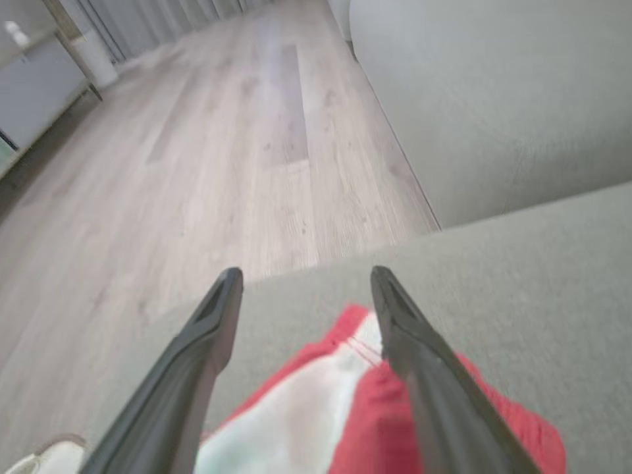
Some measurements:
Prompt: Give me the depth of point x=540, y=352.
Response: That's 18.8 cm.

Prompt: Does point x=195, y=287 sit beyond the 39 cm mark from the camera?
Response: Yes

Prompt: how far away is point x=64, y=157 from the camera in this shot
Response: Roughly 175.8 cm.

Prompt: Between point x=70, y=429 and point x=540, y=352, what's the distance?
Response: About 89.0 cm.

